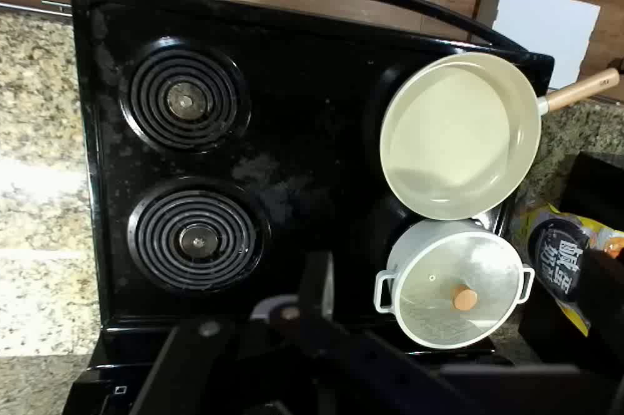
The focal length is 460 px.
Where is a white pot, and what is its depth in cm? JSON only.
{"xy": [452, 257], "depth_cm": 81.1}
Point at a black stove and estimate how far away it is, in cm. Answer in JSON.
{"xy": [235, 91], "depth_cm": 71.5}
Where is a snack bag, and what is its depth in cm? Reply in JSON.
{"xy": [554, 234], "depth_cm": 87.0}
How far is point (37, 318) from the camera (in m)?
0.852
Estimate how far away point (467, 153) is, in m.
0.841
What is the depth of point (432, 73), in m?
0.740
